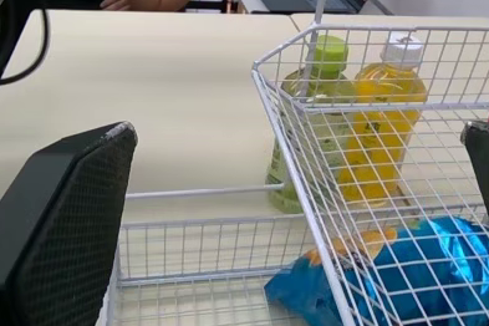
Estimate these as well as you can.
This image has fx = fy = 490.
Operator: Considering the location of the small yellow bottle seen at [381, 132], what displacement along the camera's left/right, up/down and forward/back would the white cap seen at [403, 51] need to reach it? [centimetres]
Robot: 1.6 left, 6.4 down, 0.5 forward
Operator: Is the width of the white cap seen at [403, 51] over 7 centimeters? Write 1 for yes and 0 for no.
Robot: 0
